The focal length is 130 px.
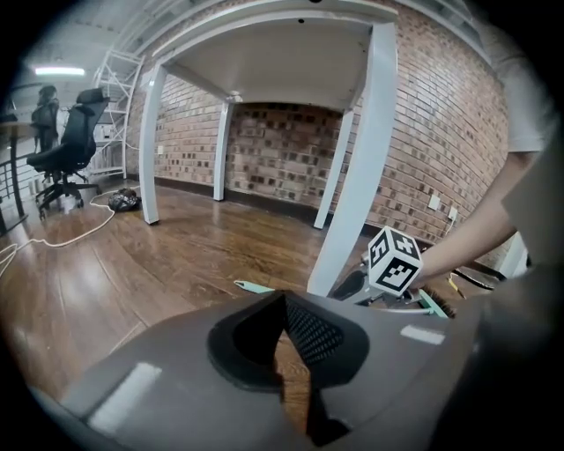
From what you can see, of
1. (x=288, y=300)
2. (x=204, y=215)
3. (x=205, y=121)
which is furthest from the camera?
(x=205, y=121)

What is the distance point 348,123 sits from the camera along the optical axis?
21.11 inches

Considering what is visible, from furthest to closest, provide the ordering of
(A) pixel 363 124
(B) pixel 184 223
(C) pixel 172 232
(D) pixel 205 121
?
(D) pixel 205 121 > (B) pixel 184 223 > (C) pixel 172 232 > (A) pixel 363 124

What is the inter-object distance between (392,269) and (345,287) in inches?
5.68

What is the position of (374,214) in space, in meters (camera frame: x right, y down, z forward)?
(0.598, -0.070, 0.750)

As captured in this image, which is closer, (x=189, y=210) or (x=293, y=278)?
(x=293, y=278)

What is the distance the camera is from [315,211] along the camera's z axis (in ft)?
2.725

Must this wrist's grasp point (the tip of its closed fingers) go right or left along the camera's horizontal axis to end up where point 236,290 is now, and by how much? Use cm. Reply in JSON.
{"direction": "left", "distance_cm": 12.1}

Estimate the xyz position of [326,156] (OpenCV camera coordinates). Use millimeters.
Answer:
(263, -407, 708)

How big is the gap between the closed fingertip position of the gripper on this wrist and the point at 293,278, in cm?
29.1

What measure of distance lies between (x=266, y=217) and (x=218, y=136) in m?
0.630

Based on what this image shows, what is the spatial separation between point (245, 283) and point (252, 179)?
0.712 meters

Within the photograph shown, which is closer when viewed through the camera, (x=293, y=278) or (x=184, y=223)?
(x=293, y=278)

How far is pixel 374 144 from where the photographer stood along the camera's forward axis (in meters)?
0.179

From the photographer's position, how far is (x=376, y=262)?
0.583 ft

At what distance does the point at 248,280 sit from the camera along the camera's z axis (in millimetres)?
342

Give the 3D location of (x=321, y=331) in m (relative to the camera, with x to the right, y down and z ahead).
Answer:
(0.023, 0.061, 0.062)

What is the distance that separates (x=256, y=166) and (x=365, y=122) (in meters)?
0.747

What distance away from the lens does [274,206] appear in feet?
2.889

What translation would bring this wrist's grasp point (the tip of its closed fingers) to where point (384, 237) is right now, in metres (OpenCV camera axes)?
(0.159, -0.034, 0.074)

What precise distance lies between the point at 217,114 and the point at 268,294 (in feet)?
3.823

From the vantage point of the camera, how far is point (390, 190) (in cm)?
67.6

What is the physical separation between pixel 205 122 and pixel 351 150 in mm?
1043

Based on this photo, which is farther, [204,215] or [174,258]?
[204,215]

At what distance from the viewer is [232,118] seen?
733 millimetres

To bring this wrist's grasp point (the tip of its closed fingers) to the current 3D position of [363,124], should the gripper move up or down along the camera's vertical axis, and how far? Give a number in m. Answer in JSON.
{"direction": "up", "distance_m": 0.231}

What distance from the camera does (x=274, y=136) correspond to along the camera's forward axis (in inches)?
28.75
